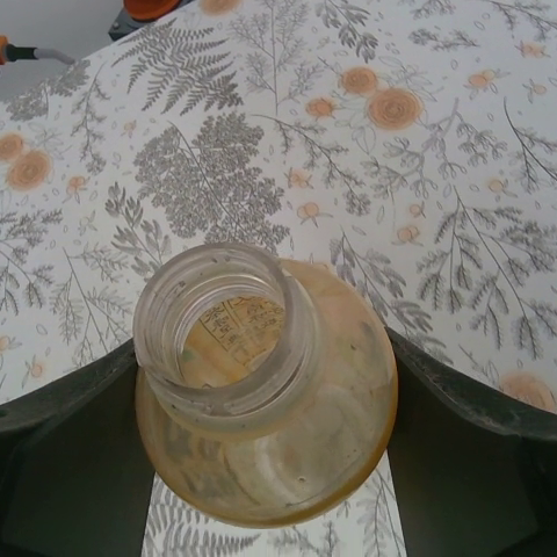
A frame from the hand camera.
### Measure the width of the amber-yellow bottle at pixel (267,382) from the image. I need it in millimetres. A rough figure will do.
62

